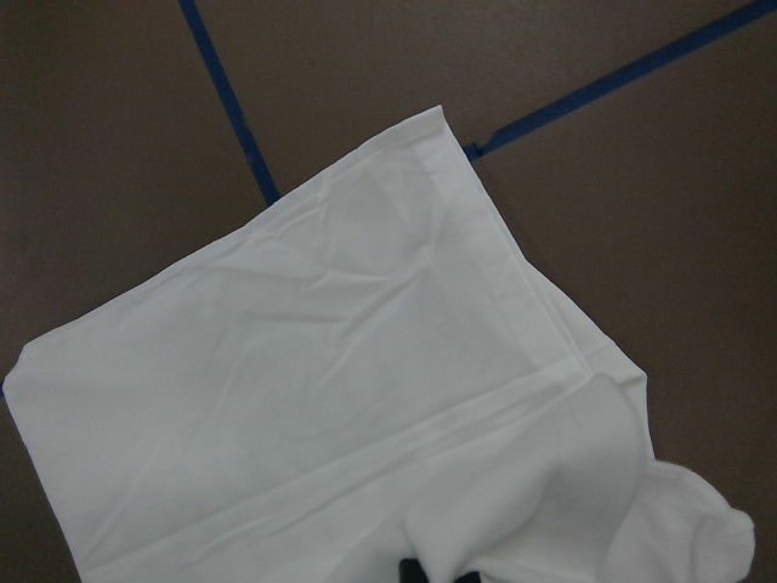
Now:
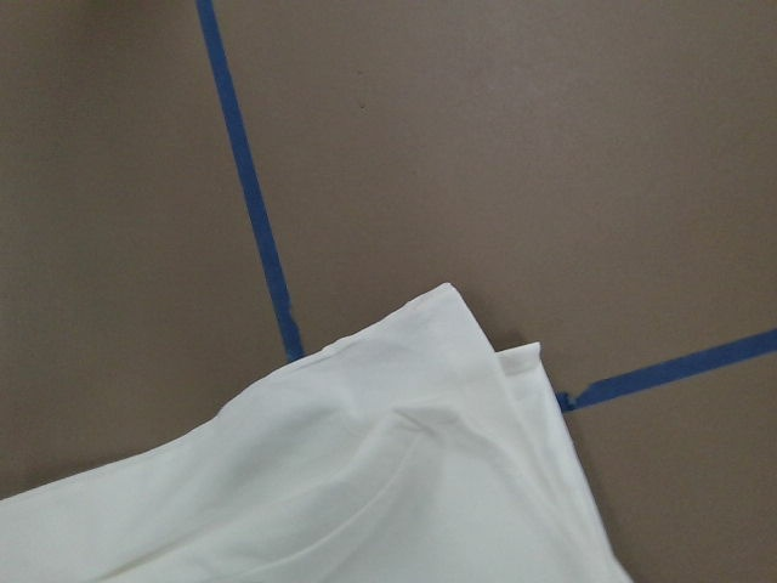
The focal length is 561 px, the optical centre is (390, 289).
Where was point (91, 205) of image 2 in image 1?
[71, 67]
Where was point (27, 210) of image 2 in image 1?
[20, 81]
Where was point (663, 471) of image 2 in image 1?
[557, 189]
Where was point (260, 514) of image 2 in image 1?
[238, 281]
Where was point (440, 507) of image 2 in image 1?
[379, 249]
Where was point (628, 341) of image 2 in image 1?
[519, 91]
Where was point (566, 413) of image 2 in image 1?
[474, 158]
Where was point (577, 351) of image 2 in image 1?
[478, 107]
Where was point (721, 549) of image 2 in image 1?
[609, 242]
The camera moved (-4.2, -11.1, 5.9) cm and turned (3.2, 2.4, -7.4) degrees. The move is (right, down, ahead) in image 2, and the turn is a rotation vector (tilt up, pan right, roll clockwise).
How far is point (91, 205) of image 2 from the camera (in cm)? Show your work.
In image 1: (71, 67)
Lens distortion: small
With the camera's turn undone = (71, 67) rotated by (-3.2, -2.4, 7.4) degrees = (76, 57)
Disparity in y = 57 − 205 = -148 px
Pixels from centre = 57 − 289 = -232 px
Depth = (focal length × move down − pixels from centre × move ahead) ÷ disparity = (561 × (-11.1) − (-232) × 5.9) ÷ (-148) = (-6227.1 − (-1368.8)) ÷ (-148) = -4858.3 ÷ (-148) = 32.8 cm
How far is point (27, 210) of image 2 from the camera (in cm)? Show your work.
In image 1: (20, 81)
Lens distortion: small
With the camera's turn undone = (20, 81) rotated by (-3.2, -2.4, 7.4) degrees = (22, 63)
Disparity in y = 63 − 210 = -147 px
Pixels from centre = 63 − 289 = -226 px
Depth = (focal length × move down − pixels from centre × move ahead) ÷ disparity = (561 × (-11.1) − (-226) × 5.9) ÷ (-147) = (-6227.1 − (-1333.4)) ÷ (-147) = -4893.7 ÷ (-147) = 33.3 cm
